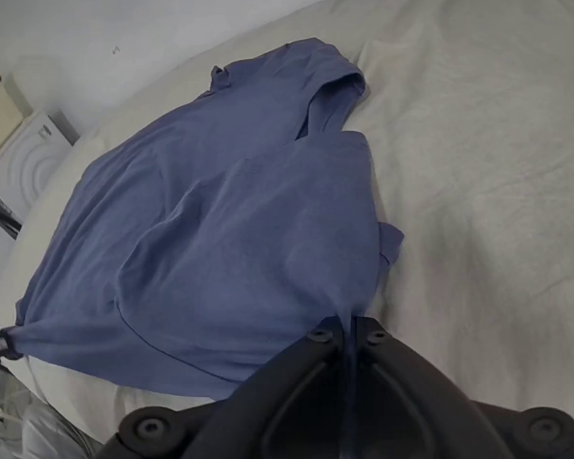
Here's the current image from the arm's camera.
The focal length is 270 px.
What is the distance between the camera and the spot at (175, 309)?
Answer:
180 millimeters.
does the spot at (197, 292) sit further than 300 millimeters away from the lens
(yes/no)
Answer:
No.
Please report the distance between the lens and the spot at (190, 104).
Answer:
419 millimeters.
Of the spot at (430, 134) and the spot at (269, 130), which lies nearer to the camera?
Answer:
The spot at (430, 134).
